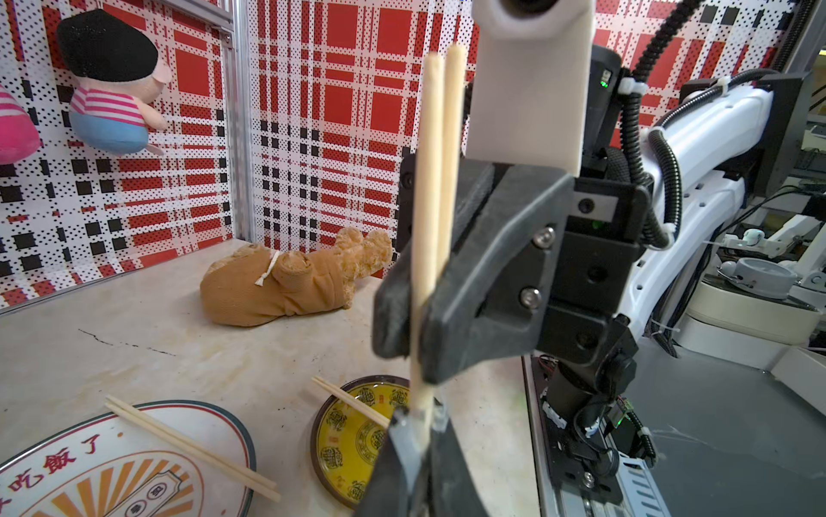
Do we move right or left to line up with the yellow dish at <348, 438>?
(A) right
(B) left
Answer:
B
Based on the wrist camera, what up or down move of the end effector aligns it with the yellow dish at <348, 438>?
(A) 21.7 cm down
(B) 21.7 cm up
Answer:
A
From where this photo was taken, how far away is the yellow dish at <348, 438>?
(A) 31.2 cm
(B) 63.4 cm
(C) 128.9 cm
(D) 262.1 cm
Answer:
A
